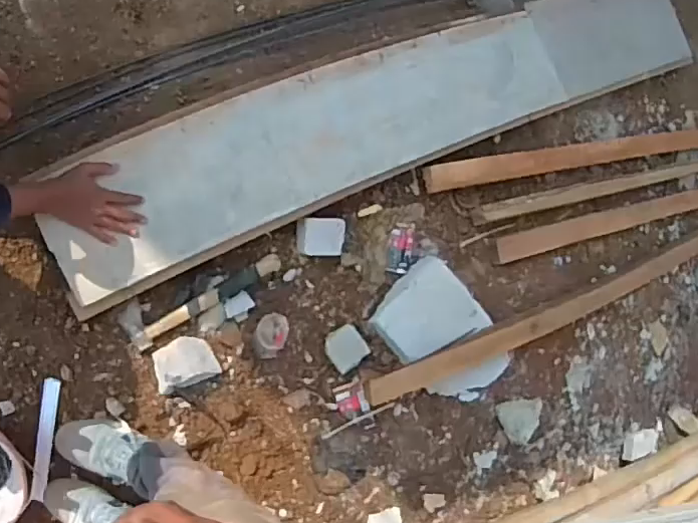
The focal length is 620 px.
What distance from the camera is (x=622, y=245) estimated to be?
1.687 meters

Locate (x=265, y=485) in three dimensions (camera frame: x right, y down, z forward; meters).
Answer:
(-0.168, 0.469, 1.235)

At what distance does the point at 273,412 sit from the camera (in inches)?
49.62

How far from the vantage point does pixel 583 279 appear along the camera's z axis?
1.582 metres

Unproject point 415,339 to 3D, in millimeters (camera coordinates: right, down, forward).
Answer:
(146, 164, 1326)

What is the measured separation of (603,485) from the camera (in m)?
1.555

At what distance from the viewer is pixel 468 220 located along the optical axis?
1468 millimetres

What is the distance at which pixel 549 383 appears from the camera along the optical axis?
5.033 feet

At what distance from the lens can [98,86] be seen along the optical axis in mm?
1103

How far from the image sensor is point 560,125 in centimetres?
161.6

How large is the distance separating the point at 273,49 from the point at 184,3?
8.34 inches

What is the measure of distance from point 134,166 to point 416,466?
2.967 ft

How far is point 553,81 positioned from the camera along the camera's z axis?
1493 millimetres

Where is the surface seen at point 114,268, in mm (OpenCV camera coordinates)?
(-410, 8, 1037)
